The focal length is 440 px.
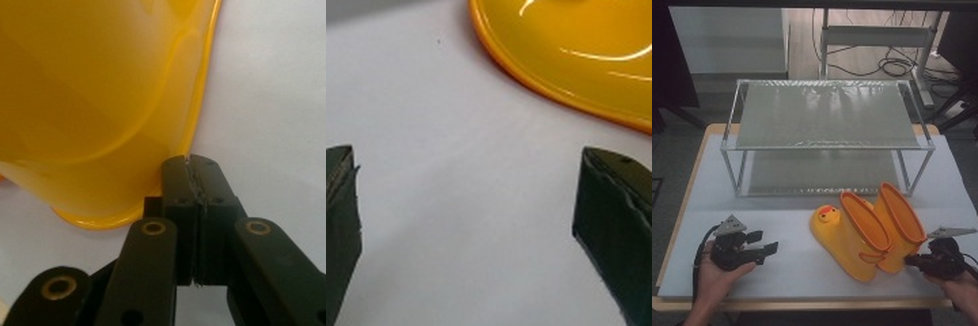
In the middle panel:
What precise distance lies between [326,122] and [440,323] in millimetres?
87

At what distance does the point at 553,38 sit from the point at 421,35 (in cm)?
6.9

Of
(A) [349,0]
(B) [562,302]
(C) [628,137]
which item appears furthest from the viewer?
(C) [628,137]

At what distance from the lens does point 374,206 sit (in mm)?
152

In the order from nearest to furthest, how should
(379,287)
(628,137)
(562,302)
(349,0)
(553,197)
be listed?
(379,287)
(562,302)
(553,197)
(349,0)
(628,137)

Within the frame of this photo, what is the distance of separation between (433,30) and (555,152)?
8.8 centimetres

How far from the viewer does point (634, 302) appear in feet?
0.289

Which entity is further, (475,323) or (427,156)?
(427,156)

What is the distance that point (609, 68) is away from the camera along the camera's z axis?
0.784 ft

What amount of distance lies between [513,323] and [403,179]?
0.215 ft

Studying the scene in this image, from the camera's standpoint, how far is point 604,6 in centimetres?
24.7

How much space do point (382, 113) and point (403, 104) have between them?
1.1 centimetres

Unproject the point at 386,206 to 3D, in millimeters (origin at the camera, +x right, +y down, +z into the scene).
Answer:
(-37, 16, 154)

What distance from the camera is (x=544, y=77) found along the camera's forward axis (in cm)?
22.6

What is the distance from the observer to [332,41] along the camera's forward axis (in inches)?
7.50

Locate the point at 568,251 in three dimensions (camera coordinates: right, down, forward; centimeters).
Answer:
(3.1, 3.5, 17.6)

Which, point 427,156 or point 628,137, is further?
point 628,137

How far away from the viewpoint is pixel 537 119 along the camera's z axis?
0.708 feet

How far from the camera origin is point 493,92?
214 millimetres

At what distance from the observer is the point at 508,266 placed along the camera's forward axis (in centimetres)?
16.0

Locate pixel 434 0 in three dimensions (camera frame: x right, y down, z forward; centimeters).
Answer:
(-3.0, -8.8, 23.9)

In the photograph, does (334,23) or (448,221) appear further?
(334,23)

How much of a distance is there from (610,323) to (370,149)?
0.367ft
